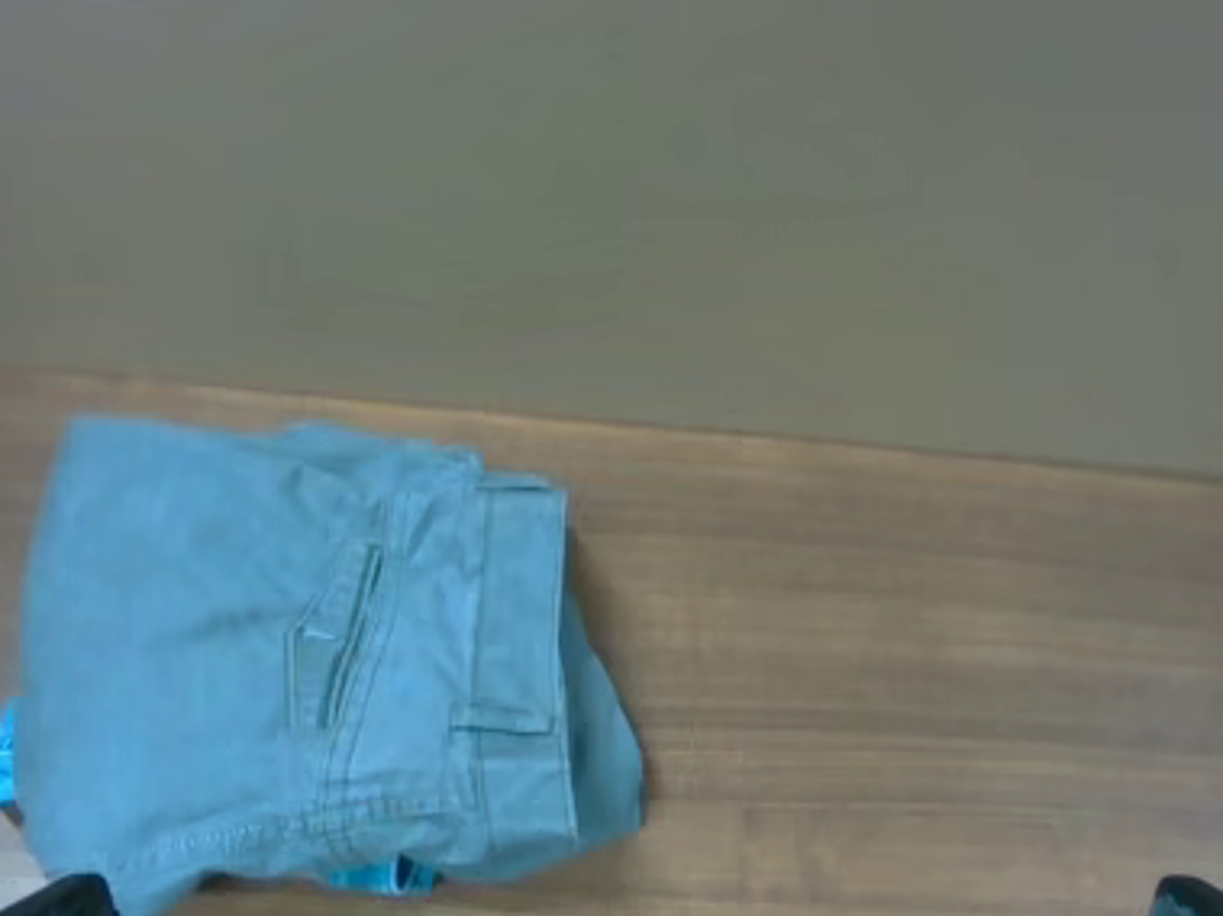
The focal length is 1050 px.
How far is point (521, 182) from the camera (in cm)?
58.0
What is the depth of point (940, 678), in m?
0.61
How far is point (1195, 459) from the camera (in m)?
0.74
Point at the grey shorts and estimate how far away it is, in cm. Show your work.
Position in the image: (321, 698)
Endpoints: (24, 682), (575, 616)
Size in pixels = √((575 - 24)² + (682 - 616)²) = 555 px
Physical size ≈ 24.9 cm
Depth = focal length × physical size / size in pixels = 1050 × 24.9 / 555 = 47.1 cm
